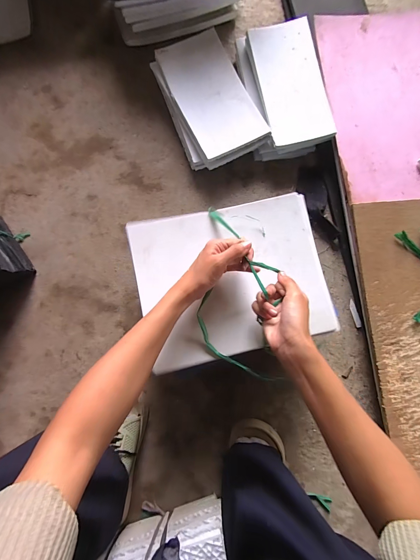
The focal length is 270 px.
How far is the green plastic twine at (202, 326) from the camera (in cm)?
38.6
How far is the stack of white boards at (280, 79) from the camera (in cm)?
61.0
